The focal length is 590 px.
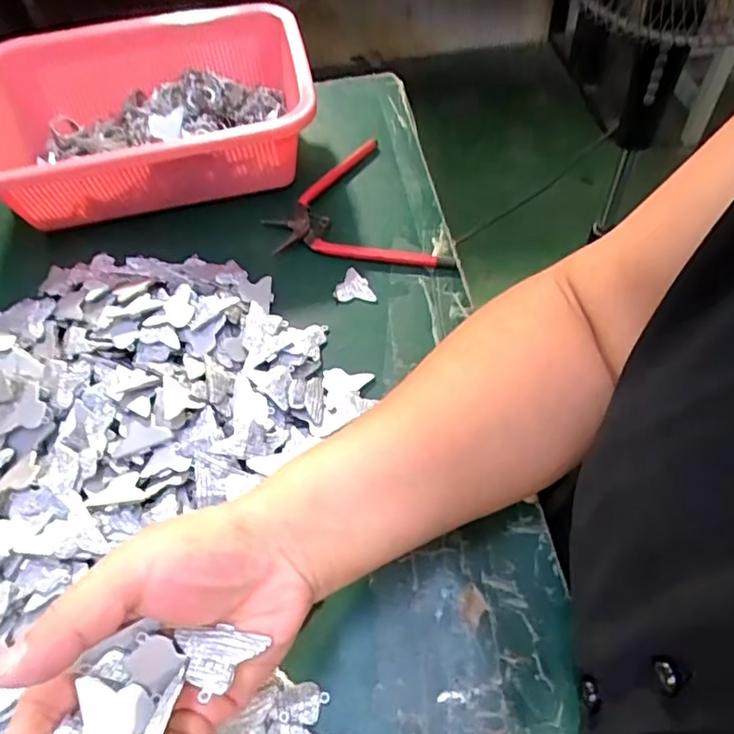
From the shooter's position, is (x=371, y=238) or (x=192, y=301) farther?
(x=371, y=238)

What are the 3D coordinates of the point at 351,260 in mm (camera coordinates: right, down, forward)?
(-11, -77, 431)

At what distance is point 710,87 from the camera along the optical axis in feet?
5.722

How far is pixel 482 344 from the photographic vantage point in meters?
0.293

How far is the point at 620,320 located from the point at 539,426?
0.062m

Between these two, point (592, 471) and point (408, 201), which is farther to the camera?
point (408, 201)

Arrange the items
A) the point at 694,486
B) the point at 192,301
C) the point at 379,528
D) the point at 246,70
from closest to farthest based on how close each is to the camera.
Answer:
the point at 694,486, the point at 379,528, the point at 192,301, the point at 246,70

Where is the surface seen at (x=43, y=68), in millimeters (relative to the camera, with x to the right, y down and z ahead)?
(-272, -251, 496)

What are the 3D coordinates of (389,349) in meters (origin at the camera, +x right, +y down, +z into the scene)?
(0.015, -0.011, 0.384)

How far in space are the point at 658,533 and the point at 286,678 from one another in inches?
7.02

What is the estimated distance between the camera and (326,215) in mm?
456

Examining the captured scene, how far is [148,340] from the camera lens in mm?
374

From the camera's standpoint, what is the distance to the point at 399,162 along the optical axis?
0.499 meters

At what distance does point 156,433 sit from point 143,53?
1.159ft

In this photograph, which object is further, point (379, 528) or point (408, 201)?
point (408, 201)

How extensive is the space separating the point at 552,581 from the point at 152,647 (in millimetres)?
186

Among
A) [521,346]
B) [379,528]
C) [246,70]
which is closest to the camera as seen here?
[379,528]

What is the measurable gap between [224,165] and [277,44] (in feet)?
0.429

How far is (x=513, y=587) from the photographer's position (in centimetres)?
29.2

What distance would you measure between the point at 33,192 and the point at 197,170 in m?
0.116

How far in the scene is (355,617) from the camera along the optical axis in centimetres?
29.1

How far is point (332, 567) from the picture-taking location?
249mm

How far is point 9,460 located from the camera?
0.336 metres
